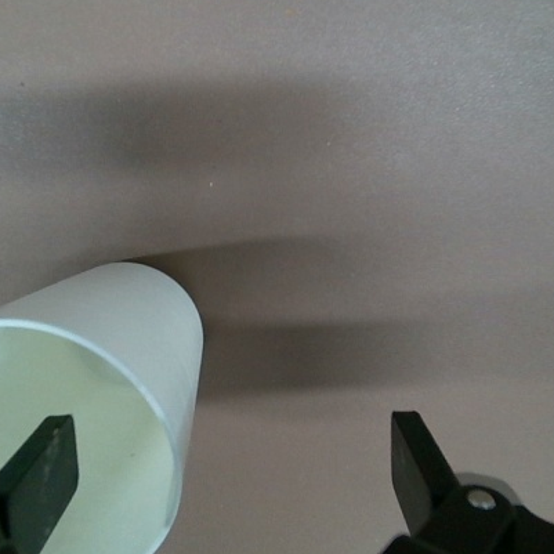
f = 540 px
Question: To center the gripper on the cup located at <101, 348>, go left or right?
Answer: To reach the cup located at <101, 348>, the hand has to go left.

